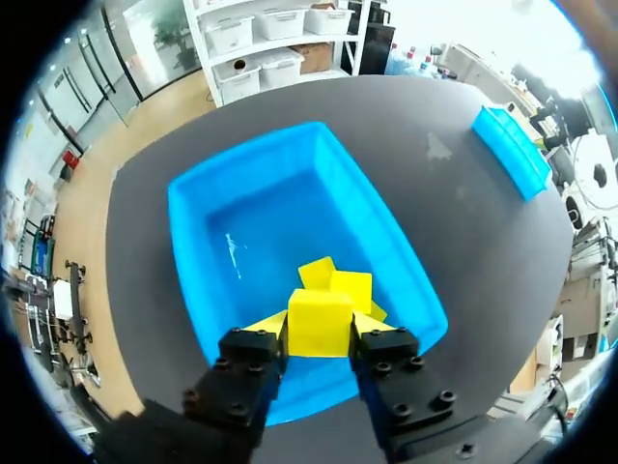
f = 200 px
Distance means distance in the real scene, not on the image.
Query: What's the length of the vector from the point at (249, 289) to the point at (256, 203)? No need to be exact.
Result: roughly 10cm
Query: the depth at the point at (214, 288)? No need to be exact.
Result: roughly 17cm
Query: Along the viewing direction, how far away is the point at (211, 216)? No need to be exact.
Result: roughly 22cm
Query: Which sits closer to the camera, the point at (418, 210) or the point at (416, 312), in this frame?
Result: the point at (416, 312)
Query: How much distance separates the camera from the point at (256, 203)? No need to be exact.
Result: roughly 23cm
Query: Let me know the depth of the point at (249, 289). No need to be exact.
Result: roughly 19cm
